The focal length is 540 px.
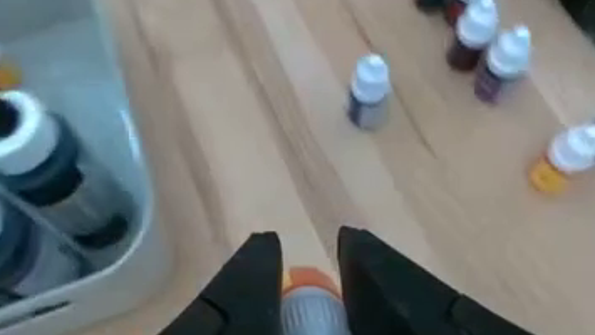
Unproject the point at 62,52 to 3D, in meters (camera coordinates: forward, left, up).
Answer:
(0.310, 0.140, 0.068)

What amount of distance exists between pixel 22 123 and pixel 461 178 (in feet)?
0.67

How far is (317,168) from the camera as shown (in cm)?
28.2

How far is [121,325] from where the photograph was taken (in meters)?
0.25

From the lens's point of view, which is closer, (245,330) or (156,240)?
(245,330)

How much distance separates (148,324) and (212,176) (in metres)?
0.08

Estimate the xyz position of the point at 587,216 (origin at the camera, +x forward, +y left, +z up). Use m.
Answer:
(0.272, -0.139, -0.024)

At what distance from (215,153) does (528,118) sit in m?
0.17

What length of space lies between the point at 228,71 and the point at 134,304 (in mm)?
138

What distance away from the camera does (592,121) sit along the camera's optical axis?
11.57 inches

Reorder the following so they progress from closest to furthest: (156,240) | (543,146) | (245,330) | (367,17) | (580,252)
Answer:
(245,330) < (156,240) < (580,252) < (543,146) < (367,17)

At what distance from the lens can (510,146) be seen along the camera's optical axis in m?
0.29

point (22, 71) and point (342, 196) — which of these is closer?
point (342, 196)

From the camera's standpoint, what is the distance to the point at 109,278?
19.0 centimetres

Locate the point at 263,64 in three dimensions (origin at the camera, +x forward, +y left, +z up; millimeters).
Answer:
(309, 20, 59)

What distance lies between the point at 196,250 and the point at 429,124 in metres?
0.14

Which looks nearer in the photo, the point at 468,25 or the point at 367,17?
the point at 468,25

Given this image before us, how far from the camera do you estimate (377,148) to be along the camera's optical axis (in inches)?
11.31

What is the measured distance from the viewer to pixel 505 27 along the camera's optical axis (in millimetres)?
318

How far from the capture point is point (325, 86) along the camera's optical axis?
30.3 centimetres

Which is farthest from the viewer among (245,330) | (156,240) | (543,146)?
(543,146)

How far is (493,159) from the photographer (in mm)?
284

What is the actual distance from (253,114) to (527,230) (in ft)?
0.49
